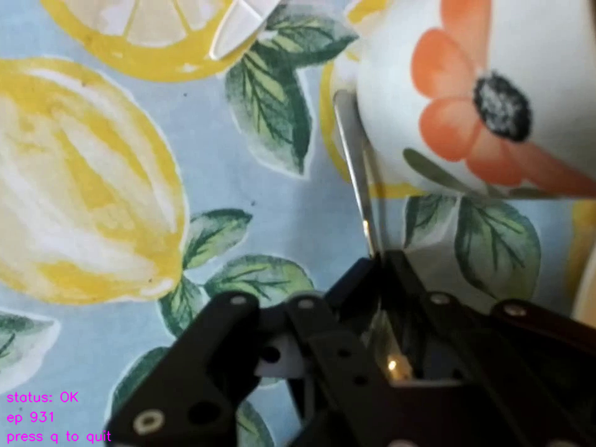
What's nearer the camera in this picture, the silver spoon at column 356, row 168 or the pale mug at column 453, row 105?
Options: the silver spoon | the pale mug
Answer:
the pale mug
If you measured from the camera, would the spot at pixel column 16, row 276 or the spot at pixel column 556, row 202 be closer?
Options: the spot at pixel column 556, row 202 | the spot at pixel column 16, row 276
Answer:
the spot at pixel column 16, row 276
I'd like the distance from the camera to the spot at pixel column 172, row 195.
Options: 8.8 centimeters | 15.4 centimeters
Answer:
15.4 centimeters
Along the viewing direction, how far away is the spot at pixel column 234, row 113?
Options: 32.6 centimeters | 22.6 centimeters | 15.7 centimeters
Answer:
15.7 centimeters
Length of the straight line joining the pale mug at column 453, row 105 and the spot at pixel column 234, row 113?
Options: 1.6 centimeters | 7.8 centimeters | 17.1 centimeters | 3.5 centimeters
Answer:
7.8 centimeters
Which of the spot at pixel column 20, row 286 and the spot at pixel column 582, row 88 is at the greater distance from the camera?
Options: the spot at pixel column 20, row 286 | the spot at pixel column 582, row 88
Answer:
the spot at pixel column 20, row 286
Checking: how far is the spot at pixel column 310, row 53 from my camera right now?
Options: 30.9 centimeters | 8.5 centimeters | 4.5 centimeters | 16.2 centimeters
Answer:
16.2 centimeters
